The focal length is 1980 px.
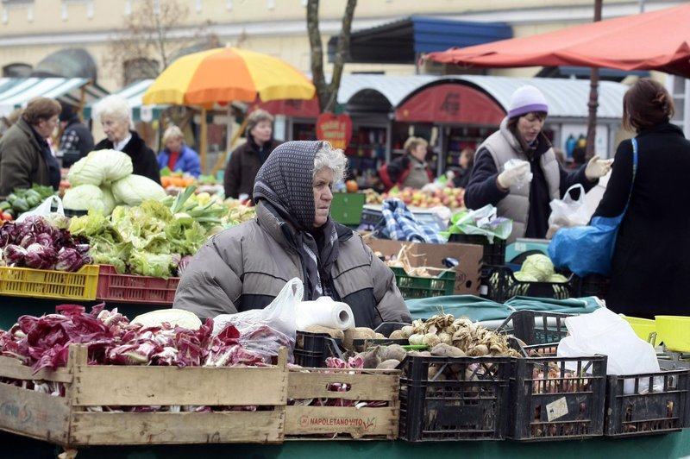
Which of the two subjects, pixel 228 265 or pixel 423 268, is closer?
pixel 228 265

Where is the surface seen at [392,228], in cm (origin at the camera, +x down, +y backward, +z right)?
(-1, -1346, 32)

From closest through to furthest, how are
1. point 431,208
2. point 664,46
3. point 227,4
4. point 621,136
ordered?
point 664,46, point 431,208, point 621,136, point 227,4

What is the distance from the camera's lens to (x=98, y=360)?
19.3 feet

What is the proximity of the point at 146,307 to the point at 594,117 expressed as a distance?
14.3 metres

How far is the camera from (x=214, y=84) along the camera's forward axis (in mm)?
23215

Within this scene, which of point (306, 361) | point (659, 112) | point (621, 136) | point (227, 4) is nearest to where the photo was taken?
point (306, 361)

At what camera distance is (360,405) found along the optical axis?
6342 millimetres

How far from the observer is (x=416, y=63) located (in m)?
41.6

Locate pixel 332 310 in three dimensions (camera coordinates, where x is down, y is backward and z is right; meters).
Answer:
(0.29, -7.10, -0.04)

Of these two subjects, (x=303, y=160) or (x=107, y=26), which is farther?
(x=107, y=26)

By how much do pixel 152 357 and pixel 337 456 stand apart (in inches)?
30.3

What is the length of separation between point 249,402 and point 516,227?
7.50 metres

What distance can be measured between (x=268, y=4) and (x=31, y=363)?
162 ft

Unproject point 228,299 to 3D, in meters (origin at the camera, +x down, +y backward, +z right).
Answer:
(0.27, -7.70, -0.45)

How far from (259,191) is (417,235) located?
5.11 metres

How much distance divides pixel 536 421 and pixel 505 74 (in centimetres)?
3824

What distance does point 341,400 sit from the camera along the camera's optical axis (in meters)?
6.31

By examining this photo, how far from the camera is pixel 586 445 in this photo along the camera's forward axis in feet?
23.2

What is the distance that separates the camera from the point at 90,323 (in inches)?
242

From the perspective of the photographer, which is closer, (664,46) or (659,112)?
(659,112)

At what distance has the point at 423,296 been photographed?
11.3 metres

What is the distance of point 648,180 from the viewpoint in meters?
10.7
